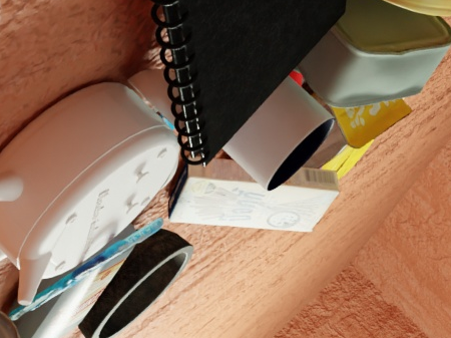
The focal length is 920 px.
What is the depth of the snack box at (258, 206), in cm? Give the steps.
Edges: (179, 187), (334, 199)
Physical size ≈ 15.0 cm
Apparent size = √((334 - 179)² + (199 - 187)²) = 155 px
Distance from the camera = focal length · physical size / apparent size = 920 · 15.0 / 155 = 89.0 cm
